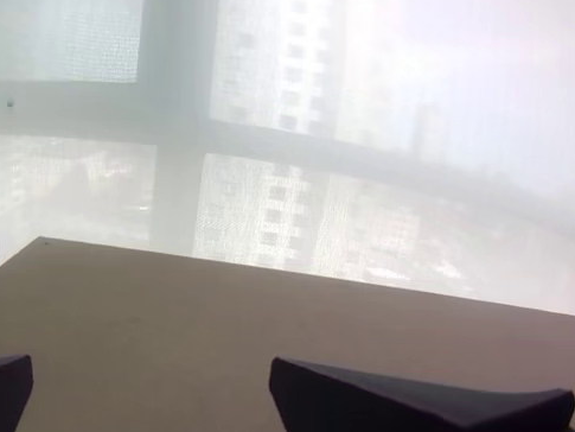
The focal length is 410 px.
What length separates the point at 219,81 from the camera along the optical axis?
2.180 ft

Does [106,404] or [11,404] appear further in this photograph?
[106,404]

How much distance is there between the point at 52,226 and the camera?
675mm

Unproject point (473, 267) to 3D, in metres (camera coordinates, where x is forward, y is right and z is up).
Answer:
(0.825, 0.415, -0.094)

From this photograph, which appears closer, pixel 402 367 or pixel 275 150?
pixel 402 367

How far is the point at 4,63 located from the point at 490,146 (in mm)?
948

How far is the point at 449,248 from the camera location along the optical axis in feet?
2.64

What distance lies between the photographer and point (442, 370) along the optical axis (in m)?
0.40

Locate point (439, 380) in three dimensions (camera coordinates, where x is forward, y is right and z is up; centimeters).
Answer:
(37.0, 16.3, -15.2)

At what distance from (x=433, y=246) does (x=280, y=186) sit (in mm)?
338

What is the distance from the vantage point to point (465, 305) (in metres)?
0.60

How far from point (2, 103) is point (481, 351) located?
0.86 meters

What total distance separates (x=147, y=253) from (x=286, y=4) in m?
0.48

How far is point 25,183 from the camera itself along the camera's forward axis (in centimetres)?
64.6

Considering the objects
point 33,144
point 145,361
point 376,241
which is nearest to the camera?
point 145,361

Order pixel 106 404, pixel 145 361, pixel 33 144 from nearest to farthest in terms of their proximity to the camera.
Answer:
1. pixel 106 404
2. pixel 145 361
3. pixel 33 144

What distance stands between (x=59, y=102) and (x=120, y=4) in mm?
210

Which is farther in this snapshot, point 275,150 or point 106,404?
point 275,150

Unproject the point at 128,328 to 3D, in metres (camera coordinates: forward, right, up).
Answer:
(0.343, -0.143, -0.103)

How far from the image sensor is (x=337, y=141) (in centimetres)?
72.2

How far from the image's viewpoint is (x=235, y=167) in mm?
706

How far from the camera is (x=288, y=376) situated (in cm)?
9.9

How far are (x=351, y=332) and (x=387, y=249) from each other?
37.7cm
